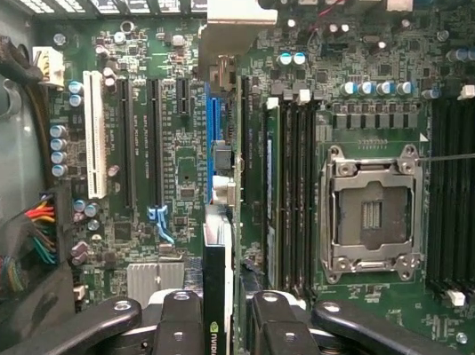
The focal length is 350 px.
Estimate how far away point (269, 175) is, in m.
0.24
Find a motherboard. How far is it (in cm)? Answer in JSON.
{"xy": [357, 98], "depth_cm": 24.9}
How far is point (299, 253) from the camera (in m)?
0.25
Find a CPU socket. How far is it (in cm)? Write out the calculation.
Location: (370, 196)
Opposite edges: (370, 159), (370, 271)
Size in the image = 271 - 159 = 112 px
Physical size: about 8.3 cm
Depth = focal length * physical size / size in the image = 350 * 8.3 / 112 = 25.9 cm
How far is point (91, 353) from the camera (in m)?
0.09
